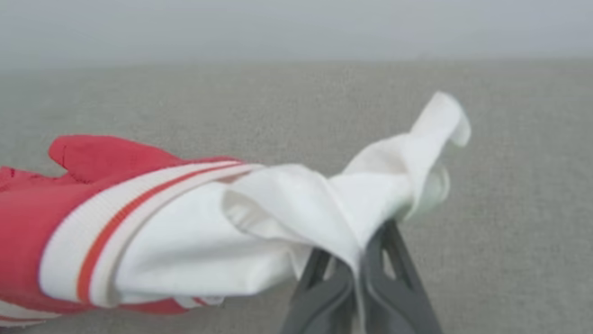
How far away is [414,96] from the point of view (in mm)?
388

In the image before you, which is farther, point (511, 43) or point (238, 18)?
point (238, 18)

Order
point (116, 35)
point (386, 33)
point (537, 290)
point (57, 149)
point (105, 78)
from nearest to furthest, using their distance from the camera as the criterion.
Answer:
point (537, 290) → point (57, 149) → point (105, 78) → point (386, 33) → point (116, 35)

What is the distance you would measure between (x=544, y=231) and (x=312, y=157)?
0.177 m

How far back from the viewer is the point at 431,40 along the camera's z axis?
58.4cm

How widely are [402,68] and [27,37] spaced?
0.605 metres

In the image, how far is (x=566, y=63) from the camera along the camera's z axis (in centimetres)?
40.0

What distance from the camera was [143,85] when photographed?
48.8 cm

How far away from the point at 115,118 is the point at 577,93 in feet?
1.394

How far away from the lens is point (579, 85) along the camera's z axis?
1.205 ft

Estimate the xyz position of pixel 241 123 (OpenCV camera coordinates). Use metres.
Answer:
(-0.048, -0.038, 0.402)

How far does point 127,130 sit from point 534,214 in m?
0.351

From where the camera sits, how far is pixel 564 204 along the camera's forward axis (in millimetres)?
277

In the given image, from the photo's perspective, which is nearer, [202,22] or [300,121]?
[300,121]

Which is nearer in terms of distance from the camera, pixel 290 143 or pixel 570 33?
pixel 290 143

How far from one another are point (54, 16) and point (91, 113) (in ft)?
1.070

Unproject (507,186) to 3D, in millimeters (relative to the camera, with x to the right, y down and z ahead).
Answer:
(149, 13, 296)

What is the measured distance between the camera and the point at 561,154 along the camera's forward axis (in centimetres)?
31.0

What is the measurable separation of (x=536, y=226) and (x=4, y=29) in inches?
31.55

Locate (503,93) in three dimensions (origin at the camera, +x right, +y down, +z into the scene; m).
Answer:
(0.182, -0.066, 0.373)

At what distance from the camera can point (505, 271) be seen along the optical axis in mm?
252

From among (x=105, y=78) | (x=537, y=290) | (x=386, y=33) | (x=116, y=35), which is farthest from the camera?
(x=116, y=35)

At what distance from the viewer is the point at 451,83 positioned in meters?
0.398
